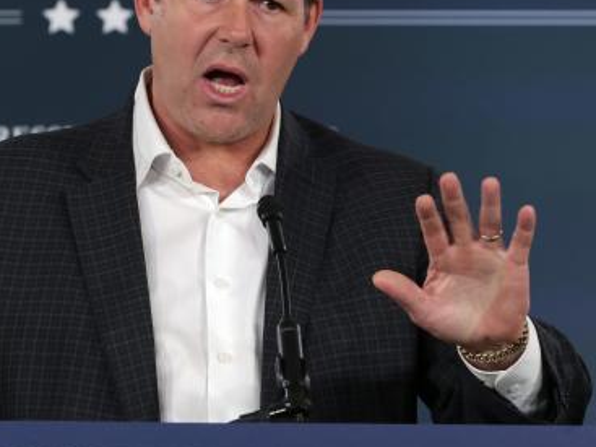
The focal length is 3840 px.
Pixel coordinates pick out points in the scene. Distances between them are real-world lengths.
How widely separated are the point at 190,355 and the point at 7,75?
12.5ft

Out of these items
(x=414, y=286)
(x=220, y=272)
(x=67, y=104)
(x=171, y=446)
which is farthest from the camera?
(x=67, y=104)

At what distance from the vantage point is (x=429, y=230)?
4298 mm

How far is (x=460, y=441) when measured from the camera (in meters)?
3.61

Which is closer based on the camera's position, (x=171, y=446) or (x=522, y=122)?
(x=171, y=446)

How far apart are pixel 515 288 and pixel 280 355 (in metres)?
0.27

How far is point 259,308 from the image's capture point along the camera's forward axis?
198 inches

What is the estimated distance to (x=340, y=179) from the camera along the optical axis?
17.4 feet

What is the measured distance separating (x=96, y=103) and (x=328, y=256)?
366 cm

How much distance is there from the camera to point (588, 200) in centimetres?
878

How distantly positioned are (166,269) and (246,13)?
37cm

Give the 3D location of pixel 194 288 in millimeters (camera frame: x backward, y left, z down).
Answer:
(-5054, 137, 86)

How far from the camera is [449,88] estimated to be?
28.8ft

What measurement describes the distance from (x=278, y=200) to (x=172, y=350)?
0.27 m

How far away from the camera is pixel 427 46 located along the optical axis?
8.78 m

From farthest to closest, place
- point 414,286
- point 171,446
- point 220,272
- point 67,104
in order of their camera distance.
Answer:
point 67,104 → point 220,272 → point 414,286 → point 171,446

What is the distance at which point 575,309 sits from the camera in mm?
8725

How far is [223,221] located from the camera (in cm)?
515

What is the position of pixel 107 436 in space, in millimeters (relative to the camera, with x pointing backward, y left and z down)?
(-3563, 177, 198)

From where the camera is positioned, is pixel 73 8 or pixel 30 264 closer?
pixel 30 264

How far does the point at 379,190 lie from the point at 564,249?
348 centimetres

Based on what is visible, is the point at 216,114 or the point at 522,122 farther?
the point at 522,122

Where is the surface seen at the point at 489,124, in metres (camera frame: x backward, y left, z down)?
(-8.78, -0.44, -0.23)
